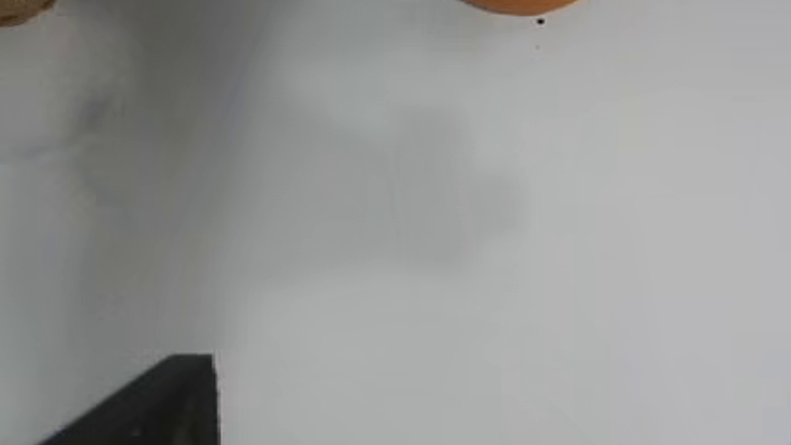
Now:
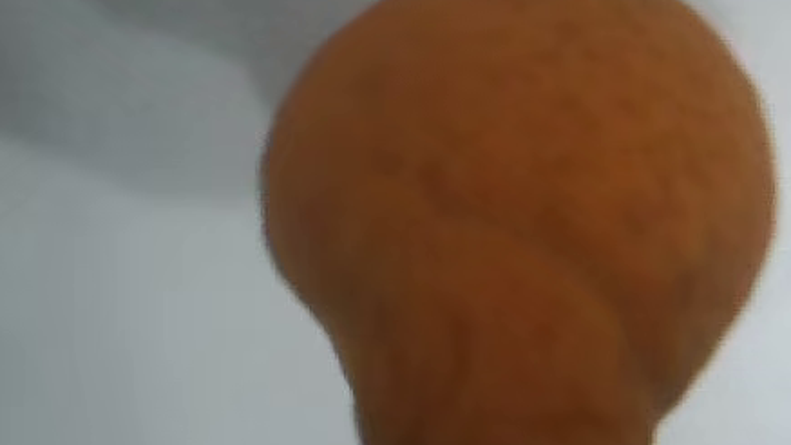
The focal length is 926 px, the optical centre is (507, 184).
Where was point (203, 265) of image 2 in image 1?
[296, 63]
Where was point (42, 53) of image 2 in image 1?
out of view
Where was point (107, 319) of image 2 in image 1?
[220, 111]
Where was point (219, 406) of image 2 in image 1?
[308, 182]
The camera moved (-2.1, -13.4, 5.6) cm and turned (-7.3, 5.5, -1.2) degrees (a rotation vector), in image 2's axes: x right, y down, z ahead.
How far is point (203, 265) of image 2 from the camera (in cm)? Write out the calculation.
Same point in image 1: (296, 63)
Lens distortion: small
With the camera's turn undone = (296, 63) rotated by (7.3, -5.5, 1.2) degrees = (197, -71)
Parallax in y = -71 - 265 = -336 px
Pixels from centre = -71 - 184 = -255 px
Depth = (focal length * move down - pixels from centre * move ahead) / parallax = (926 * (-13.4) - (-255) * 5.6) / (-336) = (-12408.4 - (-1428)) / (-336) = -10980.4 / (-336) = 32.7 cm
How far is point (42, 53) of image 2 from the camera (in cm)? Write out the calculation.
Same point in image 1: out of view, so can't triangulate
Depth by eye: about 31.7 cm
